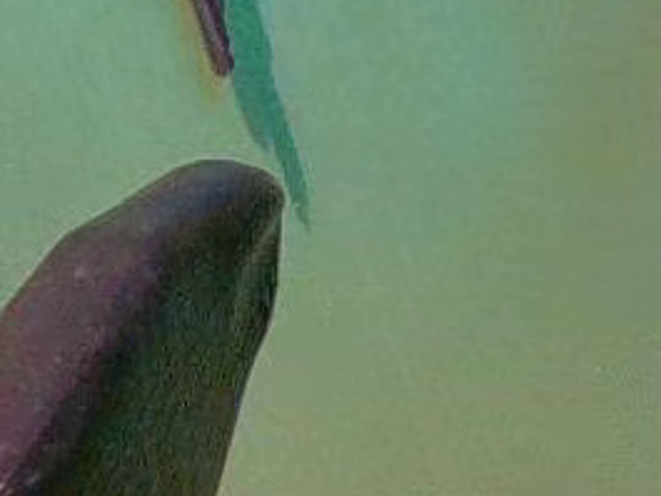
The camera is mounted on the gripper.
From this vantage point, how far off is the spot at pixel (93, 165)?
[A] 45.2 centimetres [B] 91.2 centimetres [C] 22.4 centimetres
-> [C] 22.4 centimetres
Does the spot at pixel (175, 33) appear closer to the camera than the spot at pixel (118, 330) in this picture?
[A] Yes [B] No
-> [B] No
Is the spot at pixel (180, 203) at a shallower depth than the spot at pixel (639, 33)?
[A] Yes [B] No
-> [A] Yes
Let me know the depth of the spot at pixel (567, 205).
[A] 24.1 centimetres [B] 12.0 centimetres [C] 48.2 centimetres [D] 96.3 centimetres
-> [A] 24.1 centimetres
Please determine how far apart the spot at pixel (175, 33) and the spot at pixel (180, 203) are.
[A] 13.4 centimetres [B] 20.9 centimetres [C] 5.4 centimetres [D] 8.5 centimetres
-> [A] 13.4 centimetres
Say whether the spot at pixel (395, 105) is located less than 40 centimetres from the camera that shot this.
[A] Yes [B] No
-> [A] Yes
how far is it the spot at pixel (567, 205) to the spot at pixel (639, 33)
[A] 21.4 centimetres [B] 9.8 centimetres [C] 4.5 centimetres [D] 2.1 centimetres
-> [C] 4.5 centimetres
